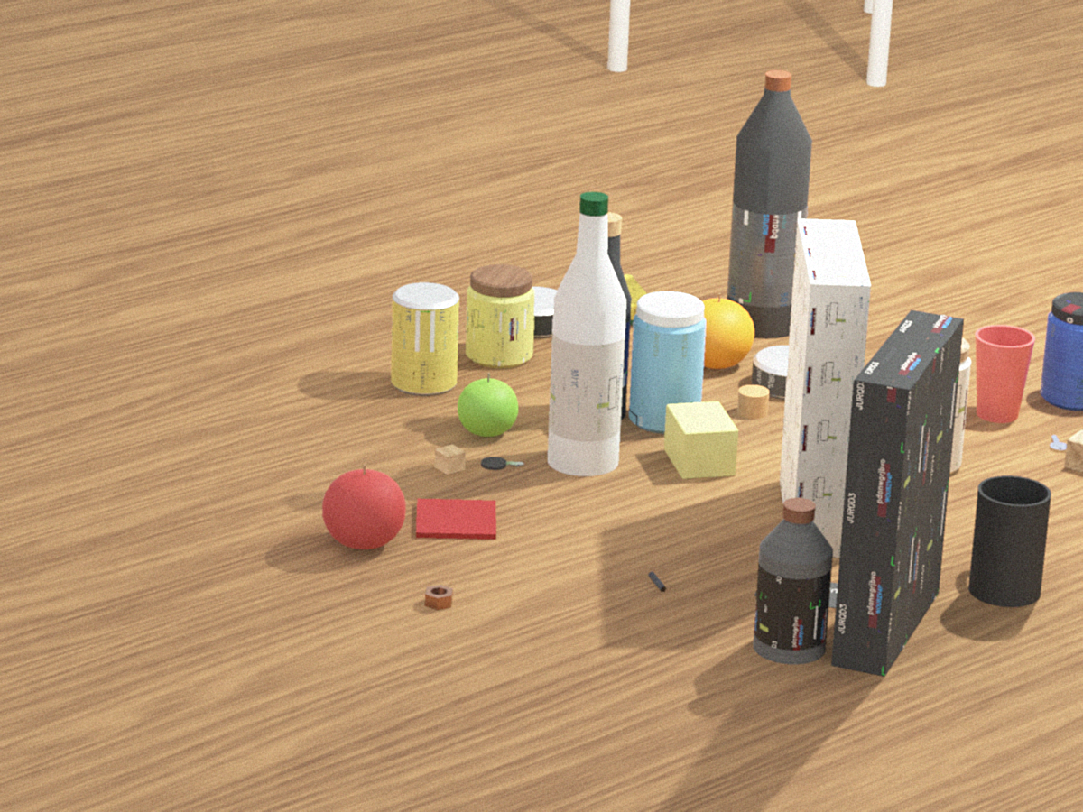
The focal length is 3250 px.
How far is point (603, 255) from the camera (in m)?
3.380
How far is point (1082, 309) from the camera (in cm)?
361.9
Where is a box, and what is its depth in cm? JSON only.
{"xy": [823, 367], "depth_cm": 320.4}
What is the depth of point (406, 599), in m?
3.168
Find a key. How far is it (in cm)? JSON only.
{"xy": [498, 463], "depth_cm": 346.3}
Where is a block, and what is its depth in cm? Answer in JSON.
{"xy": [449, 459], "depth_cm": 343.2}
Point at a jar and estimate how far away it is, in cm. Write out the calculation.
Location: (665, 356)
Edge pixels: (664, 433), (671, 292)
Apparent size = √((671 − 664)² + (433 − 292)²) = 141 px
Actual size ≈ 15.5 cm
Depth = focal length × actual size ÷ apparent size = 3250 × 15.5 ÷ 141 = 357.3 cm
